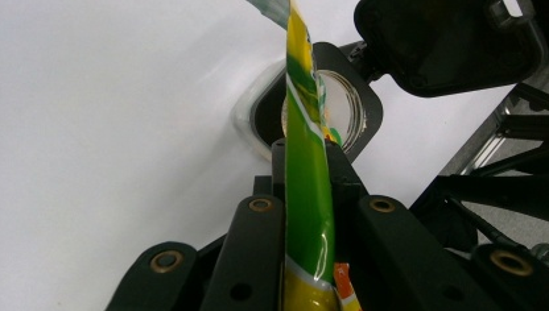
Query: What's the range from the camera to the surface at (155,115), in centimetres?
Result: Approx. 22.2 centimeters
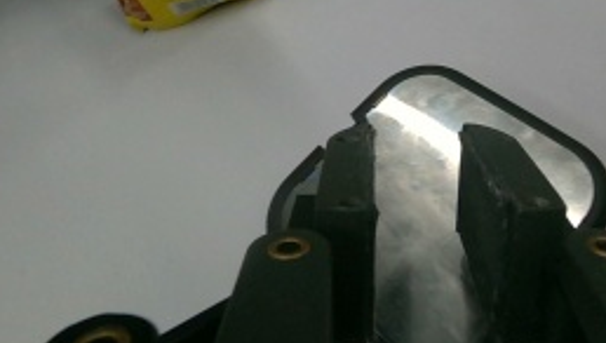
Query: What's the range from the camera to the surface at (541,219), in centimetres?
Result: Approx. 7.2 centimeters
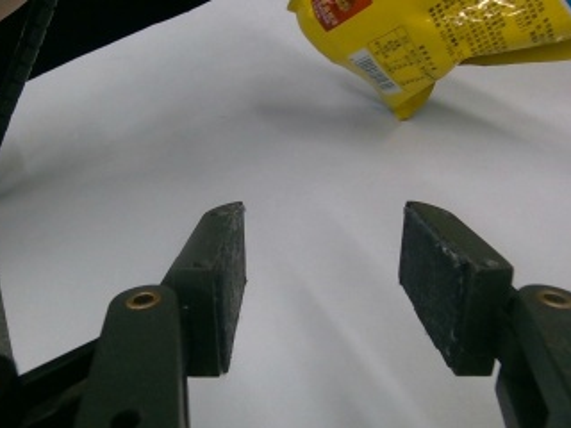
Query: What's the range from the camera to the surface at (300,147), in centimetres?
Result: Approx. 23.4 centimeters
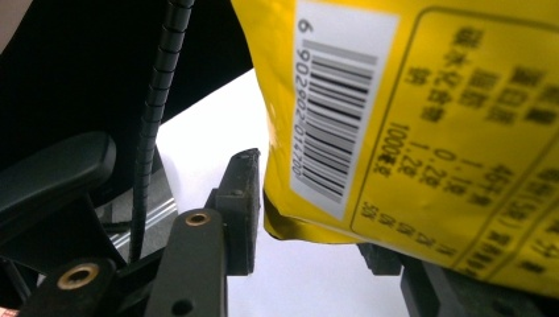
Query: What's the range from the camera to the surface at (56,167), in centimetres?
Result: Approx. 26.6 centimeters
